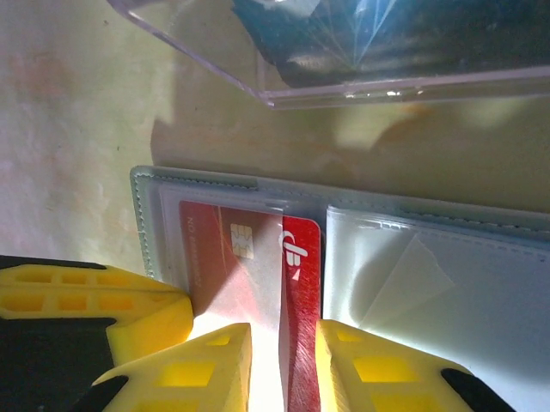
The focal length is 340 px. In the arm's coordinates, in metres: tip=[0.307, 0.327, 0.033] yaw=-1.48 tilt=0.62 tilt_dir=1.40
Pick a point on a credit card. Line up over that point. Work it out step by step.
Credit card: pixel (258, 275)
Where the gripper would land: (302, 319)
Error right in the image ≈ -0.016 m
Error up in the image ≈ 0.011 m
Image right, in the arm's axes = (cos(yaw), sin(yaw)) = (cos(-1.48), sin(-1.48)) = (0.091, -0.996)
Image up, in the arm's axes = (-sin(yaw), cos(yaw)) = (0.996, 0.091)
Move = error right * image right + error up * image up = -0.016 * (0.091, -0.996) + 0.011 * (0.996, 0.091) = (0.009, 0.017) m
Goal = tip + move = (0.307, 0.327) + (0.009, 0.017) = (0.316, 0.344) m
Distance to move = sqrt(0.009^2 + 0.017^2) = 0.019 m
Lined up before moving (within 0.02 m)? 0.019 < 0.02, so yes
